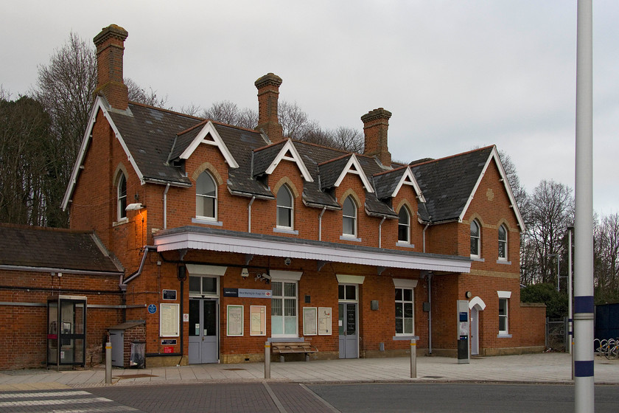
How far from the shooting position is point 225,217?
77.9 feet

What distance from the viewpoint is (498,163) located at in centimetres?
3120

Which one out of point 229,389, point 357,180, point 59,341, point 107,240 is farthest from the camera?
point 357,180

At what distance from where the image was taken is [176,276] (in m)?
21.9

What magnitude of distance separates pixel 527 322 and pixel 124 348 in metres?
19.7

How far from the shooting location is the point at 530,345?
32.2m

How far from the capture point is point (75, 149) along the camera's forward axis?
37.0 meters

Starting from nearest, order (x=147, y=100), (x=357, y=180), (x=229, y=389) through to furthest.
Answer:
(x=229, y=389), (x=357, y=180), (x=147, y=100)

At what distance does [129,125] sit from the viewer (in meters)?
23.9

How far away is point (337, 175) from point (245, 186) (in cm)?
456

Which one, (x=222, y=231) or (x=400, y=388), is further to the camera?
(x=222, y=231)

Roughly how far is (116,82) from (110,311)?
8280 mm

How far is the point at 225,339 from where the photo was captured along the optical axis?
74.7 ft

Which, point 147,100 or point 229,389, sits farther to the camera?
point 147,100

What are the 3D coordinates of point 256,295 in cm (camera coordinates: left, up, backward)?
(187, -310, -2373)

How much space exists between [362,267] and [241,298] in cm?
584

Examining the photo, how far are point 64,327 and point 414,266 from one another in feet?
43.2

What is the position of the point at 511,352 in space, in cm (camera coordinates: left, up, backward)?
(-920, -662, -3089)

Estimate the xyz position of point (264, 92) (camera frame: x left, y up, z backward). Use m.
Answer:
(2.00, 5.01, -29.89)

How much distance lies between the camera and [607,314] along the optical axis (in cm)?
3120

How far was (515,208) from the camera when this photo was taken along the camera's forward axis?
32312 mm

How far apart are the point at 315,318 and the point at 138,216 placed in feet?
25.5

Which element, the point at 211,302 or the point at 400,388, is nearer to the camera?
the point at 400,388
